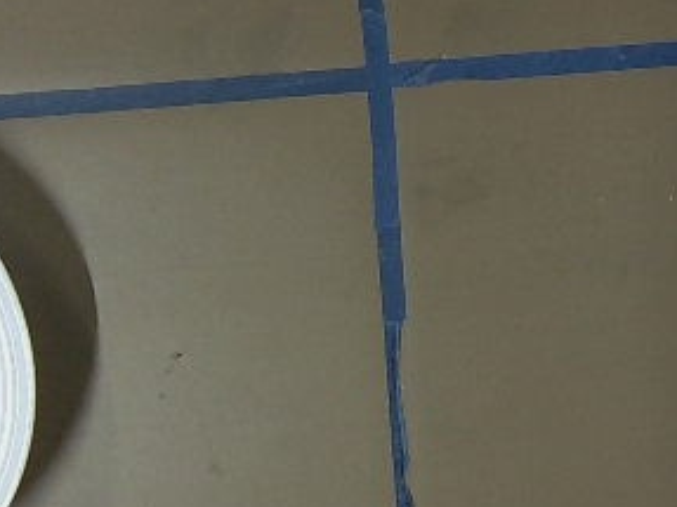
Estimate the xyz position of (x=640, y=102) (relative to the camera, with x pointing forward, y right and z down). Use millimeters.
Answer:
(445, 125, -63)

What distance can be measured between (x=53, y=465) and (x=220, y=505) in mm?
74

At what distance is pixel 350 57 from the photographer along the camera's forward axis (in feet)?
1.468

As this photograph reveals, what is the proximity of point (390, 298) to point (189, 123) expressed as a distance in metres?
0.111

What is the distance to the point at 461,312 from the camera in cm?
46.3

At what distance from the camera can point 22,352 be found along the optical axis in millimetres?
440

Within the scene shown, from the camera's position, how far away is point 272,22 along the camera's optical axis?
1.464 feet

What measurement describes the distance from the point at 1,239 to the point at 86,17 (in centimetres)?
9.9

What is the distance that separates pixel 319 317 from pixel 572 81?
14.5 centimetres

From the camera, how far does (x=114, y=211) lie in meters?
0.462

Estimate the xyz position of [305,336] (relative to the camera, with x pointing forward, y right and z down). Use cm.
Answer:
(46.8, -1.4, 3.5)

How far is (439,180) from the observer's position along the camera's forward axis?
0.454m

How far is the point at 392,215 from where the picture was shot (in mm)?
458

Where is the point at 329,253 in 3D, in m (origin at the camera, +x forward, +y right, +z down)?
(0.462, -0.004, 0.000)

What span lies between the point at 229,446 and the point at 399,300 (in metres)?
0.098

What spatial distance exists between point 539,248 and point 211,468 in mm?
171

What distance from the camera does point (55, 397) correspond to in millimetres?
478

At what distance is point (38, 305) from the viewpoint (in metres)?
0.471
